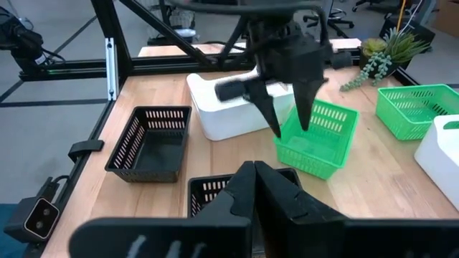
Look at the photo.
Should the operator aim the camera further right or left to frame the black basket @ (145,158) in the middle?
left
To reach the black basket @ (145,158) from the image centre, should the gripper move away from or towards the image's right edge?
away from
